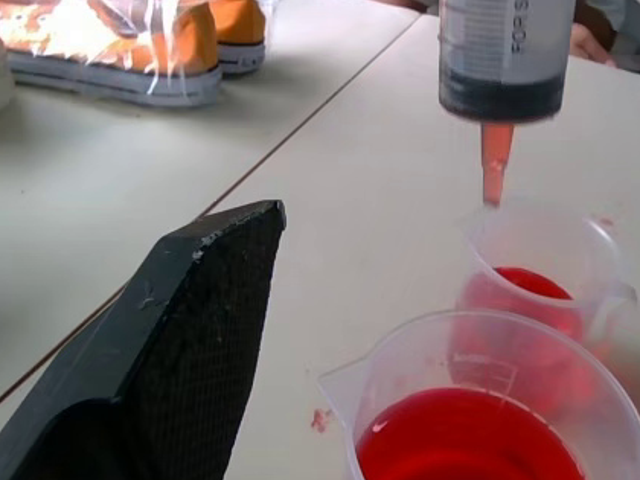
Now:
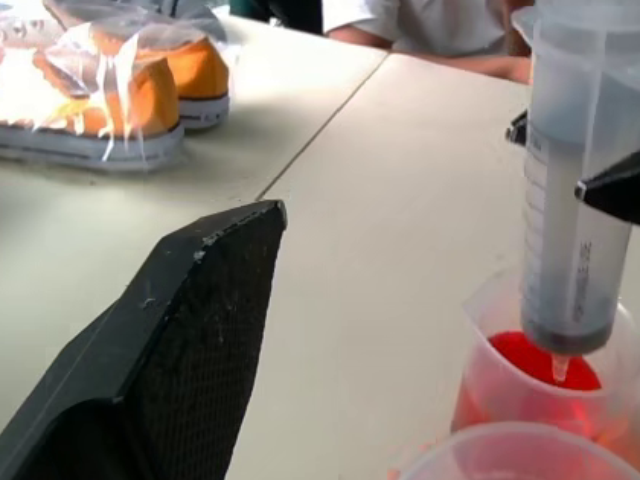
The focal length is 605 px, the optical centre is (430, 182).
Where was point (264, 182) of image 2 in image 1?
[293, 124]
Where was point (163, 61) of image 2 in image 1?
[205, 6]
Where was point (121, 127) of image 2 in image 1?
[165, 64]
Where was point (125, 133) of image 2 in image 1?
[169, 70]
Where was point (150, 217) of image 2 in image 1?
[188, 149]
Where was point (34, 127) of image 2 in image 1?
[87, 61]
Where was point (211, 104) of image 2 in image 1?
[248, 50]
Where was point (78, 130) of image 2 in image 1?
[126, 65]
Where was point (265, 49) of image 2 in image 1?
[303, 4]
